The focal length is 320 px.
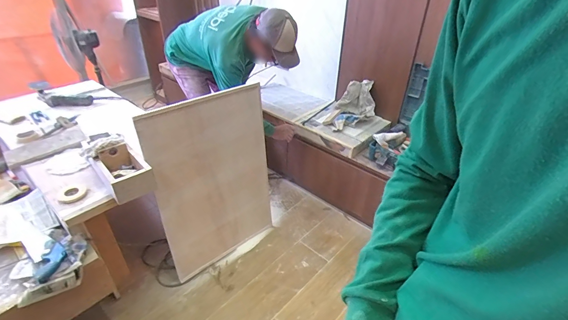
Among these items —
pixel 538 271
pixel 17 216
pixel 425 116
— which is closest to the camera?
pixel 538 271

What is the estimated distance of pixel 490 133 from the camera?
233 mm

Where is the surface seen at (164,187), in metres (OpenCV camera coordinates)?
(-0.481, 0.111, 1.280)

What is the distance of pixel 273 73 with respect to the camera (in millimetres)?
2506

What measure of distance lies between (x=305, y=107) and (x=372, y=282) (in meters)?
1.845

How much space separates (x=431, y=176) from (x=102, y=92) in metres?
2.090

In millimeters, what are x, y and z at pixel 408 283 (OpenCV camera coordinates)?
(136, 135, 346)

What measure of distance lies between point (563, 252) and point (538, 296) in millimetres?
32

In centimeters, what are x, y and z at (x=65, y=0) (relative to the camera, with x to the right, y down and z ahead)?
(-147.7, -107.9, 213.9)

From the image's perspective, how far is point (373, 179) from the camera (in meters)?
1.685

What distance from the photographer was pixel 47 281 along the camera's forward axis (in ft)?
3.351

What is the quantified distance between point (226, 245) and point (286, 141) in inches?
28.93

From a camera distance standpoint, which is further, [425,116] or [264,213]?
[264,213]

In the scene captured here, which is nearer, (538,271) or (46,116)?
(538,271)

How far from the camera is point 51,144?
55.02 inches

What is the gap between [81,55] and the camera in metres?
2.277

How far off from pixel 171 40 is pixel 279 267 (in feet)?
4.557

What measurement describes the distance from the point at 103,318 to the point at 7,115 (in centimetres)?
110.3

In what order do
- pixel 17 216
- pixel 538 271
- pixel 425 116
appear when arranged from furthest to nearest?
pixel 17 216 > pixel 425 116 > pixel 538 271

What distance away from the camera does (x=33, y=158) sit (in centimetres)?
136.4

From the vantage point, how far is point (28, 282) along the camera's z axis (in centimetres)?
101.8

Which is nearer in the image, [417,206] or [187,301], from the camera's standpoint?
[417,206]

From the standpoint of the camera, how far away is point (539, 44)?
0.193 meters
